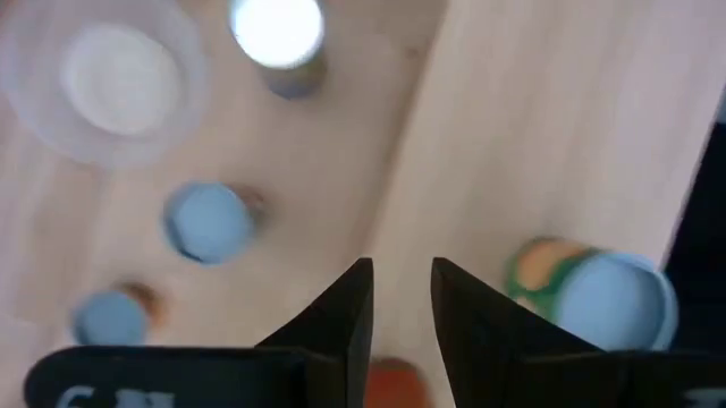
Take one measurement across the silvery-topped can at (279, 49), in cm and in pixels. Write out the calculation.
True size ≈ 5.8 cm
Edge pixels: (242, 49), (322, 49)
Size in pixels = 322 - 242 = 80 px
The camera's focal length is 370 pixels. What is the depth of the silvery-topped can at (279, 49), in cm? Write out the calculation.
Depth = focal length · true size / size in pixels = 370 · 5.8 / 80 = 26.8 cm
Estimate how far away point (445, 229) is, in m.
0.235
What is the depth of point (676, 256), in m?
0.517
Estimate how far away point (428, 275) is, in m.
0.235
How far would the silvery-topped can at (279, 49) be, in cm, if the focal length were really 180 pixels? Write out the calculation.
Depth = focal length · true size / size in pixels = 180 · 5.8 / 80 = 13.1 cm
